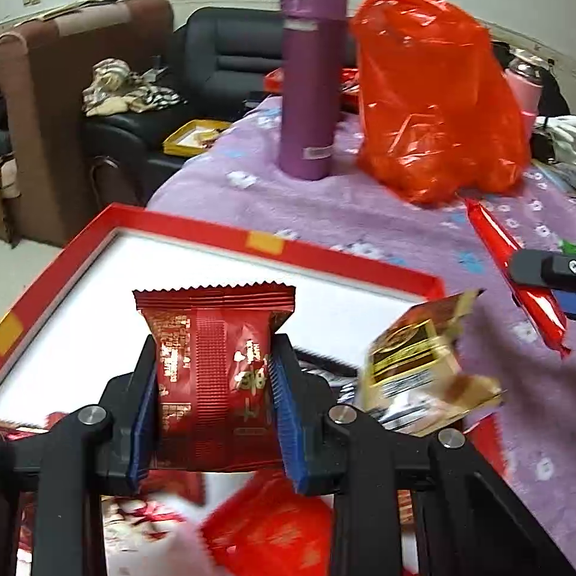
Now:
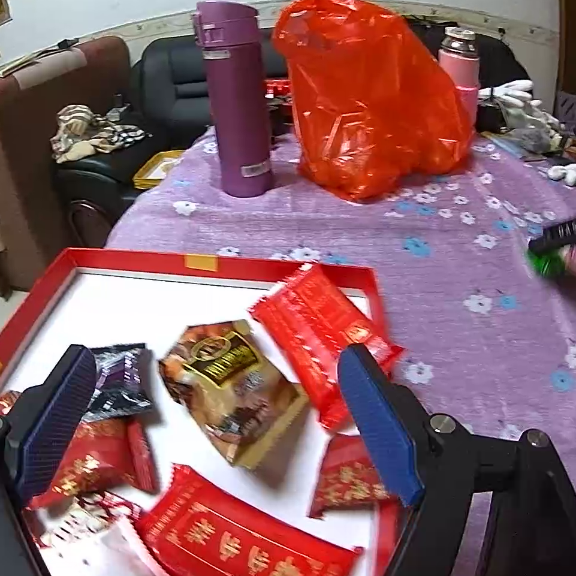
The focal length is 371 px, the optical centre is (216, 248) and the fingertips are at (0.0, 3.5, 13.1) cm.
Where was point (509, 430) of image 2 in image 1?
[542, 461]
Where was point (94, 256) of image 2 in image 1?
[140, 218]
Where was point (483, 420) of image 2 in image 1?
[523, 449]
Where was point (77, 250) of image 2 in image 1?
[121, 209]
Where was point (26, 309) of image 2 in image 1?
[57, 267]
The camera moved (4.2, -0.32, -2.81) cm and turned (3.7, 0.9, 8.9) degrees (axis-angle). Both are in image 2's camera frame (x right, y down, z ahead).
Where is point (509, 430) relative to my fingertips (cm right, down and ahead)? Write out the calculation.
Same point in image 1: (542, 461)
Lens distortion: too large to triangulate
Estimated depth ≈ 15.7 cm
Right of the camera ≈ 18.7 cm
Down from the camera ≈ 11.5 cm
Offset = (right, down, depth) - fingertips = (18.7, 11.5, 15.7) - (0.0, 3.5, 13.1) = (18.7, 8.0, 2.6) cm
Is that point where the fingertips would close? no
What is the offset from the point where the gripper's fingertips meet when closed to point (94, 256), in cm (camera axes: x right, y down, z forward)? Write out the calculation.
Same point in image 1: (140, 218)
Lens distortion: too large to triangulate
Estimated depth ≈ 31.8 cm
Right of the camera ≈ -10.9 cm
Down from the camera ≈ 0.7 cm
Offset = (right, down, depth) - fingertips = (-10.9, 0.7, 31.8) - (0.0, 3.5, 13.1) = (-10.9, -2.8, 18.7) cm
Is that point where the fingertips would close? no
